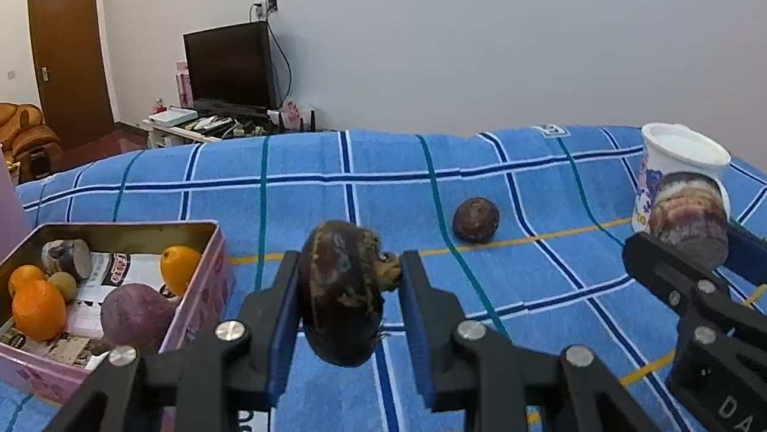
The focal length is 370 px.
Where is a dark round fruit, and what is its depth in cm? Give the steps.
Position in the image: (476, 220)
Edge pixels: (476, 196), (476, 245)
Apparent size = 245 − 196 = 49 px
True size ≈ 4.1 cm
Distance from the camera = focal length × true size ÷ apparent size = 370 × 4.1 ÷ 49 = 31.0 cm
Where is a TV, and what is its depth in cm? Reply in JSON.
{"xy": [234, 70], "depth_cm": 181.0}
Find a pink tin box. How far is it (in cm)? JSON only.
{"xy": [195, 317], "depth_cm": 18.3}
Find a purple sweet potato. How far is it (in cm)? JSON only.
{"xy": [135, 314], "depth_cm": 16.5}
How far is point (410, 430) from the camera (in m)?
0.141
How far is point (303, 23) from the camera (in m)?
1.614
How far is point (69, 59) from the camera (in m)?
3.076
